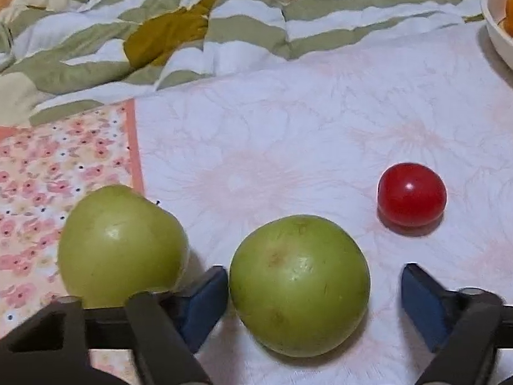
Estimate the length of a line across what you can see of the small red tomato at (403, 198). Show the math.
Real span ≈ 3.4 cm
Edge pixels: (376, 198), (447, 198)
Apparent span = 447 − 376 = 71 px
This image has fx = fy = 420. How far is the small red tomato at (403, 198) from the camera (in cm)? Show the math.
Distance from the camera = focal length × real span / apparent span = 420 × 3.4 / 71 = 20.1 cm
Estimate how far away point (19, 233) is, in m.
0.181
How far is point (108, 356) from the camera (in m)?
0.143
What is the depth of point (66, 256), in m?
0.133
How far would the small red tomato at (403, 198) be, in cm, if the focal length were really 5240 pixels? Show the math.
Distance from the camera = focal length × real span / apparent span = 5240 × 3.4 / 71 = 250.9 cm
